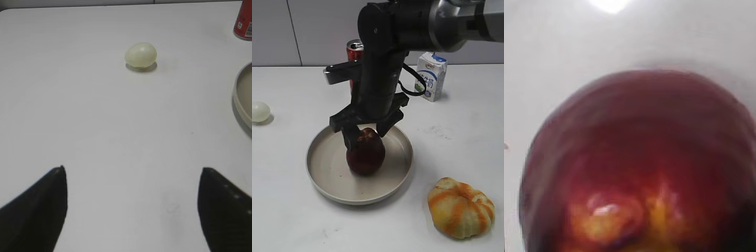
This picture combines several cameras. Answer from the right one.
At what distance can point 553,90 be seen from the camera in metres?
0.175

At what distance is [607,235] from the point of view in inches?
4.00

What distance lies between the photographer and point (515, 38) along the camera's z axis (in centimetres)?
17.3

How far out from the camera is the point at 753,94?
16.1 cm

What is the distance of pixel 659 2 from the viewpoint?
0.161m

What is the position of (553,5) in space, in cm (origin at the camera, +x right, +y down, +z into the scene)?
(-2.4, -3.9, 16.7)

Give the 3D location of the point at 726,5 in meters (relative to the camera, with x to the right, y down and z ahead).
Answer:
(0.030, -0.037, 0.157)

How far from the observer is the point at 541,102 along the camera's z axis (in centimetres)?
17.7

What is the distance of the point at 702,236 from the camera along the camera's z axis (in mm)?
102

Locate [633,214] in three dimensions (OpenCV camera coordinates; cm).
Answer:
(0.1, 1.7, 10.2)

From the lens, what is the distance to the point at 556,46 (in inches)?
6.73

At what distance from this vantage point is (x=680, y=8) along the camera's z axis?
16.0 centimetres

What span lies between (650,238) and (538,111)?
0.288 feet
